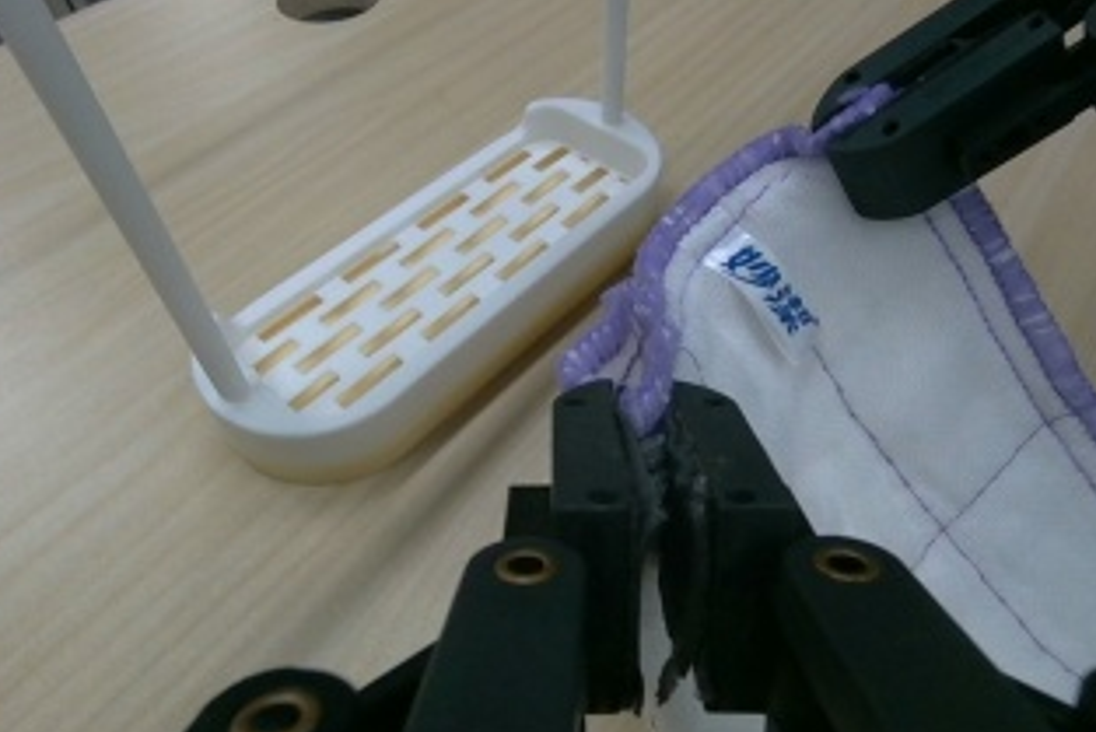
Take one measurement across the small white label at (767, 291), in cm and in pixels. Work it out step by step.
True size ≈ 2.4 cm
Opposite edges: (725, 243), (811, 340)
Size in pixels = √((811 − 725)² + (340 − 243)²) = 130 px
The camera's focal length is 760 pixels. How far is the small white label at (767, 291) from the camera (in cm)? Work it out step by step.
Distance = focal length × true size / size in pixels = 760 × 2.4 / 130 = 14.0 cm
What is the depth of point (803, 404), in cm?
14.2
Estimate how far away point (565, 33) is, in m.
0.35
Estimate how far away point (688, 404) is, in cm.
9.7
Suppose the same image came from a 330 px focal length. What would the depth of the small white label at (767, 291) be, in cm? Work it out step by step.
Distance = focal length × true size / size in pixels = 330 × 2.4 / 130 = 6.1 cm
